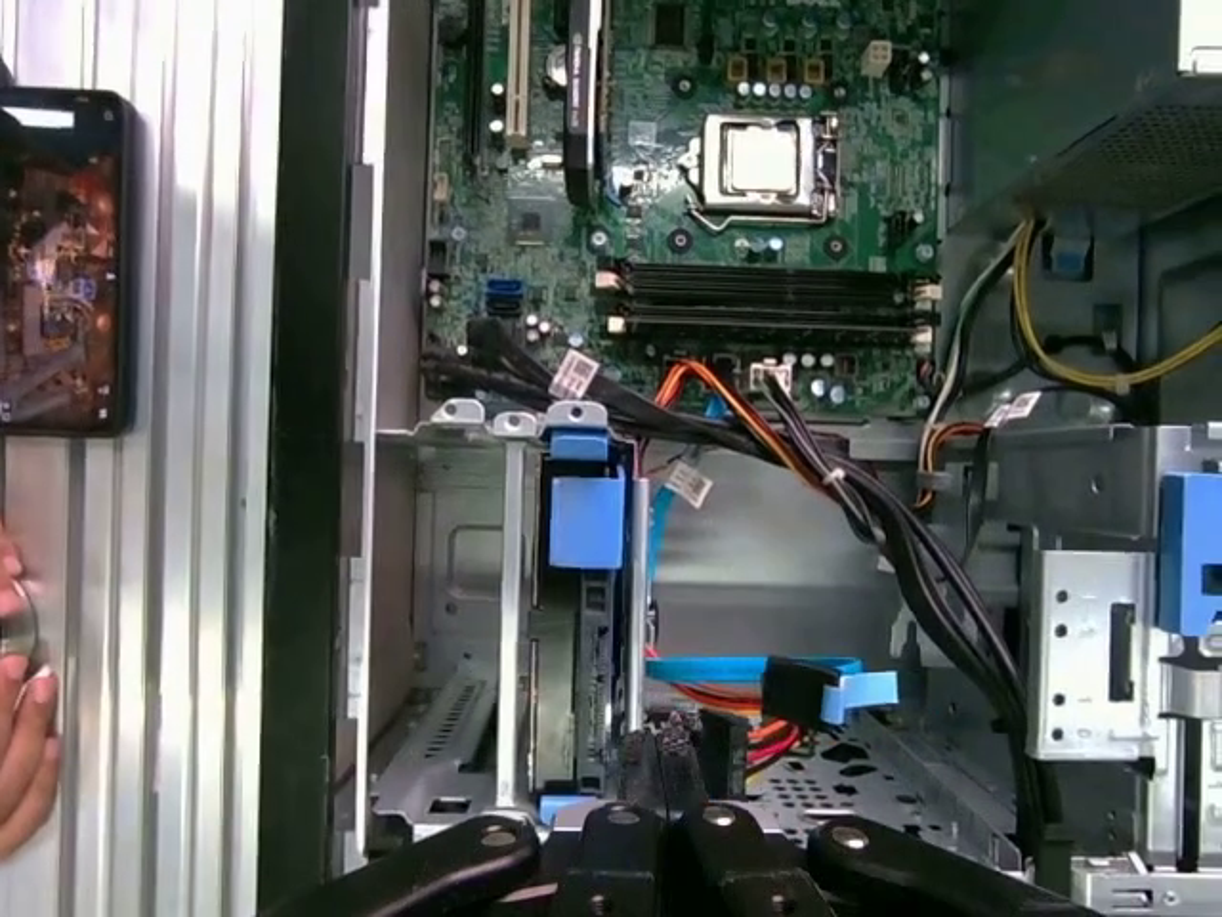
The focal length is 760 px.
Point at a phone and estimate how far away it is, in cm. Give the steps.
Location: (67, 258)
Edge pixels: (65, 88), (65, 436)
Span in pixels = 436 − 88 = 348 px
Actual span ≈ 16.6 cm
Distance = focal length × actual span / span in pixels = 760 × 16.6 / 348 = 36.3 cm
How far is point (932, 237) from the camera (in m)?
0.362
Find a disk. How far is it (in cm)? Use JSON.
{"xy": [583, 522], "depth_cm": 21.8}
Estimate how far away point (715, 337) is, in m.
0.352
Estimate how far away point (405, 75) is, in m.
0.321
